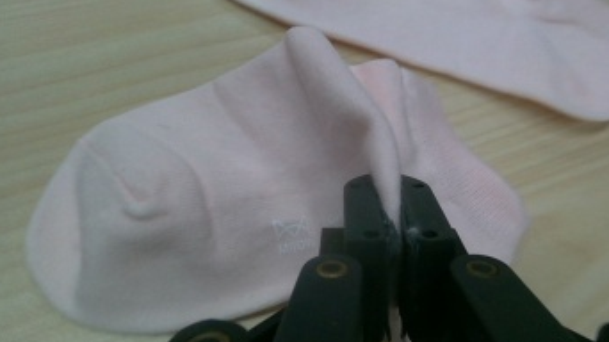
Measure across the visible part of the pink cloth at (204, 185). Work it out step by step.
True size: about 13.4 cm
Opposite edges: (31, 223), (450, 133)
Apparent size = sqrt((450 - 31)^2 + (223 - 133)^2) = 429 px
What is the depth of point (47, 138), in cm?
12.3
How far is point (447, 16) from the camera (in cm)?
16.7
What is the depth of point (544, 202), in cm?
14.1
